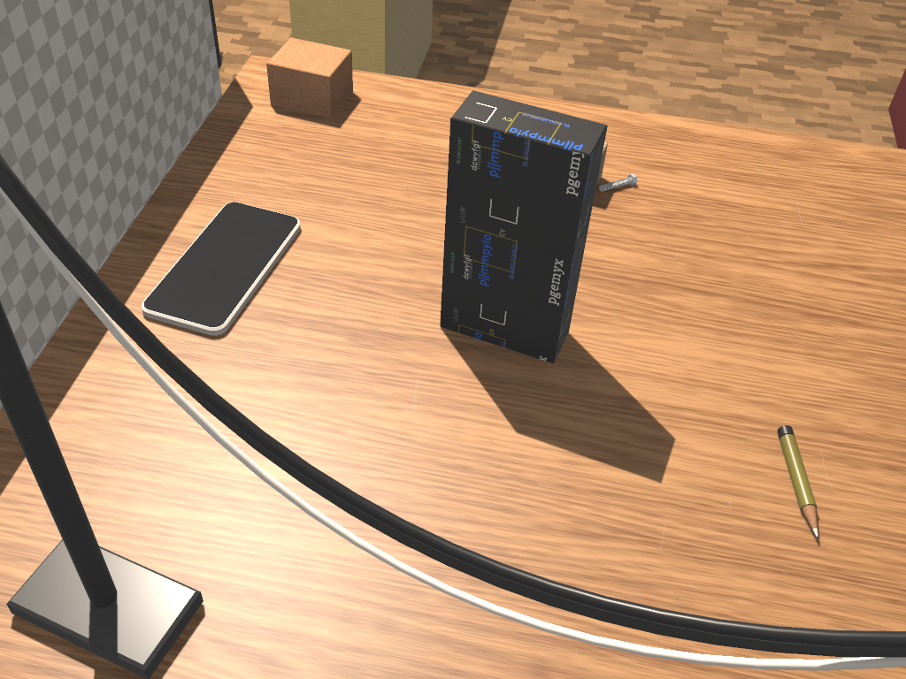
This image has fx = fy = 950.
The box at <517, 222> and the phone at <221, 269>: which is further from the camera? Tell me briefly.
The more distant is the phone.
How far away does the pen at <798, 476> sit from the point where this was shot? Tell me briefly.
About 632 mm.
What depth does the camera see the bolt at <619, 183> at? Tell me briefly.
Somewhere near 861 mm.
